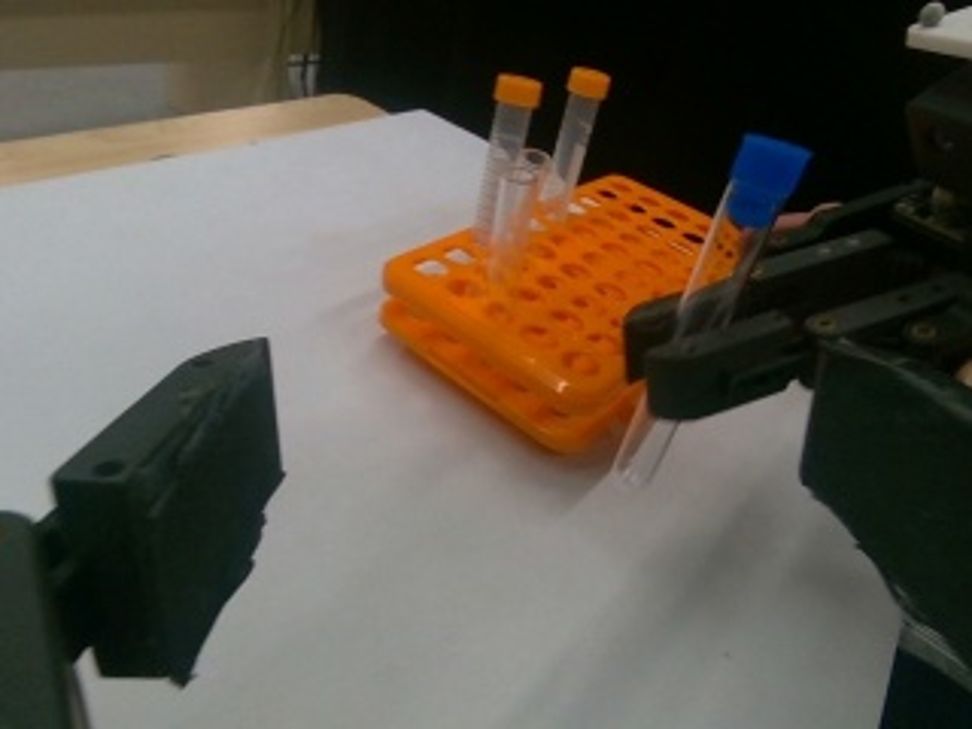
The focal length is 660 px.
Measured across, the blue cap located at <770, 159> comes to 1.5 cm.
